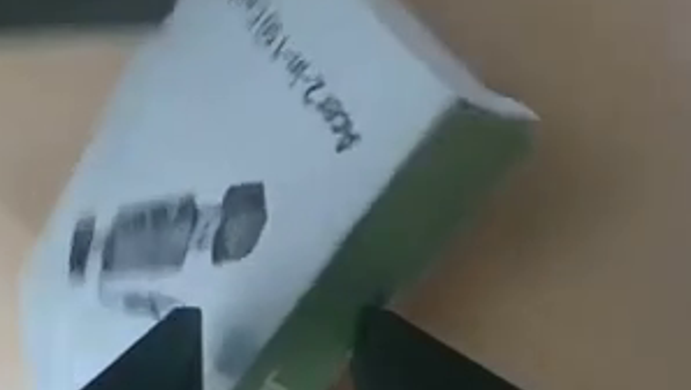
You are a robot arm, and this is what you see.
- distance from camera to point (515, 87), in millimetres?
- The camera is 122 mm from point (515, 87).
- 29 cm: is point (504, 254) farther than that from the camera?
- no
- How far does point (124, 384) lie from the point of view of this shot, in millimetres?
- The camera is 74 mm from point (124, 384).
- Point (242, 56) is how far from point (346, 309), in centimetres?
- 4.8 cm or so.
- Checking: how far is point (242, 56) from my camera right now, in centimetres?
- Maybe 12.9 cm.
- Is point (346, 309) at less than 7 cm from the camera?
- no
